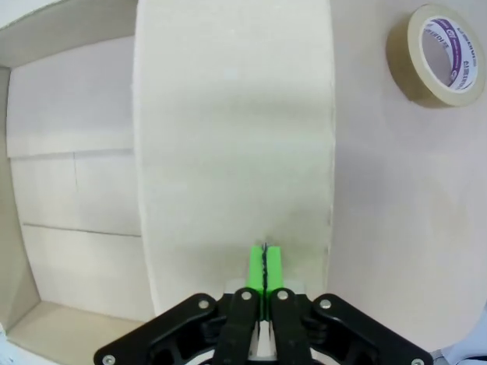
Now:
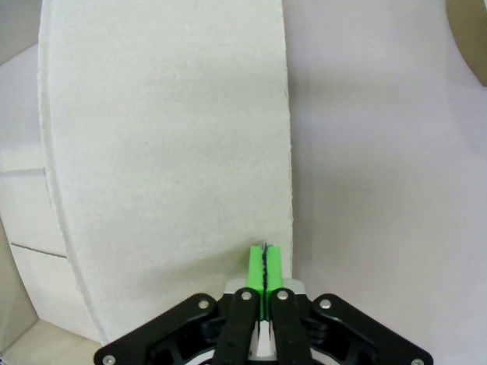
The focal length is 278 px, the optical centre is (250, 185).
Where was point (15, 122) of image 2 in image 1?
[47, 114]
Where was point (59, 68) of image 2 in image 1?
[152, 73]
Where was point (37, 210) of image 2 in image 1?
[61, 190]
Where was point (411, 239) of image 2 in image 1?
[360, 206]
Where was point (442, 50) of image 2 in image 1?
[380, 77]
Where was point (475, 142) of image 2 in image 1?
[404, 139]
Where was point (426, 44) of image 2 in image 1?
[369, 74]
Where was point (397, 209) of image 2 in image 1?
[348, 184]
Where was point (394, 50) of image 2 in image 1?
[346, 78]
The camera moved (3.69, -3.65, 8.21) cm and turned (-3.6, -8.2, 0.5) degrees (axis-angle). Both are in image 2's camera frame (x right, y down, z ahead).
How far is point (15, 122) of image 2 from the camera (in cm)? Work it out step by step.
Same point in image 1: (47, 114)
Lens distortion: too large to triangulate
Depth by eye: about 20.8 cm
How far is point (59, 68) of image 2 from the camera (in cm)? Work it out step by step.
Same point in image 1: (152, 73)
Lens distortion: too large to triangulate
Depth by eye: about 8.8 cm
